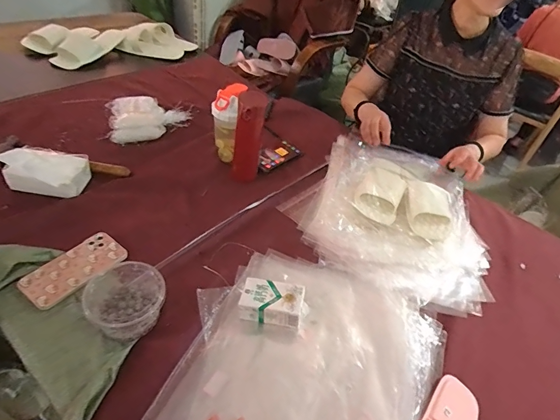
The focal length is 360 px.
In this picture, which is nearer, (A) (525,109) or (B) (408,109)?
(B) (408,109)

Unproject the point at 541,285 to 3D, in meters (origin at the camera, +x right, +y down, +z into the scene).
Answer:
(0.572, 0.165, 0.760)

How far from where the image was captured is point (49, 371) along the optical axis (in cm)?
55.4

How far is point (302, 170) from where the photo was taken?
3.097ft

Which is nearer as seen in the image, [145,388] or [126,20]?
[145,388]

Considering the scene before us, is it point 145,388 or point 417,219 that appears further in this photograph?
point 417,219

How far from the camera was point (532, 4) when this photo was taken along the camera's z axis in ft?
7.13

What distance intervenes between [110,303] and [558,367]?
0.79m

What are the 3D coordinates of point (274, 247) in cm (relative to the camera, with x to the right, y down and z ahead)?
(-0.9, 7.9, 75.0)

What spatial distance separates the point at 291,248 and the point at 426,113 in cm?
62.8

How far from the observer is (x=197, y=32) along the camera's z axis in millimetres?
1853

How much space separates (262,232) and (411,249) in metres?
0.33

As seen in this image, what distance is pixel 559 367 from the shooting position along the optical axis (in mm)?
637

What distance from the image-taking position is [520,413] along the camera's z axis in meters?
0.57

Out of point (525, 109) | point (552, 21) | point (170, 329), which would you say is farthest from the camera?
point (525, 109)

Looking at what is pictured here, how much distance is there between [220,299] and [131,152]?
0.47 m

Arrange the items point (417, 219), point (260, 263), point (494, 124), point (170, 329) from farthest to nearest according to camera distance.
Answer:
point (494, 124) → point (417, 219) → point (260, 263) → point (170, 329)

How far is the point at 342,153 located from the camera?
0.98m

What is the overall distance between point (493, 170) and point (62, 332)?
2.05m

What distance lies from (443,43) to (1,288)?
113.2cm

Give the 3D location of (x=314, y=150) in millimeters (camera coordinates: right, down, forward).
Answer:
(98, -164, 1000)

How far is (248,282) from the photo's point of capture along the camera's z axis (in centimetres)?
64.8

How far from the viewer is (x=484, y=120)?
105.4 cm
